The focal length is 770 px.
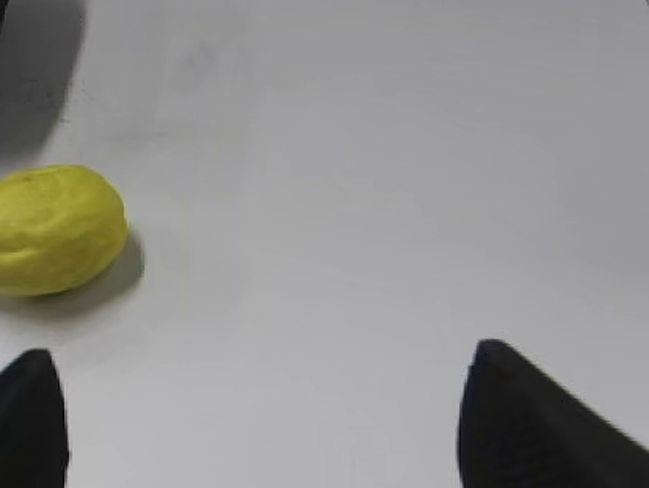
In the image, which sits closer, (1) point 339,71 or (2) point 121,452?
(2) point 121,452

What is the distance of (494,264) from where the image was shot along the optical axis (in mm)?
436

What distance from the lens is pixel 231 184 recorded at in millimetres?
456

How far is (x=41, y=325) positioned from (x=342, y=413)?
158 millimetres

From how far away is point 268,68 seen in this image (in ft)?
1.72

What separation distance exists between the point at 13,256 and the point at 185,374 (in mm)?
99

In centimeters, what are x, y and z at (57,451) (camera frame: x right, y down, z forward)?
(-4.0, 3.1, 11.2)

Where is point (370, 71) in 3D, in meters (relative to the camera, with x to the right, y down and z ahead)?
(0.031, -0.118, 0.531)

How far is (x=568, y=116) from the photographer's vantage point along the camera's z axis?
51.9 cm

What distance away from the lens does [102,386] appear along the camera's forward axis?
366 mm

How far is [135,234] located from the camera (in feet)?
1.40

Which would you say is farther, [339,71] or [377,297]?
[339,71]

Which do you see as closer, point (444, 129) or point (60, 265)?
point (60, 265)

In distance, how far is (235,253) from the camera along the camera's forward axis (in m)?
0.42

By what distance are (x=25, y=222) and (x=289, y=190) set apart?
0.526ft

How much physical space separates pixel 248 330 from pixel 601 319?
187mm

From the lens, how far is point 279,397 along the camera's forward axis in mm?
372

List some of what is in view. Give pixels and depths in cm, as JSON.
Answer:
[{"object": "lemon", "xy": [43, 228], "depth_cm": 35.1}]
